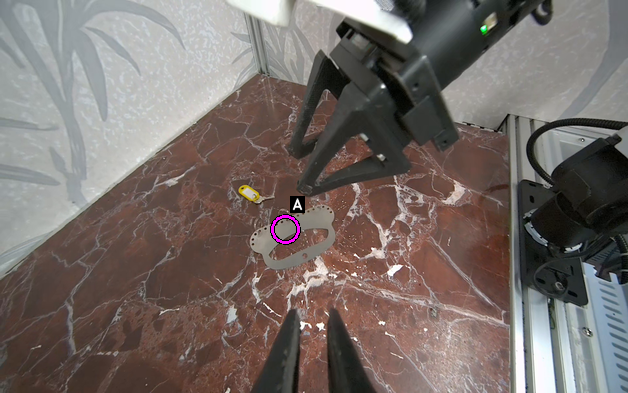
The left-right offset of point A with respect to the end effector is 1.7 inches left.
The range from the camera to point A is 15.0 inches.
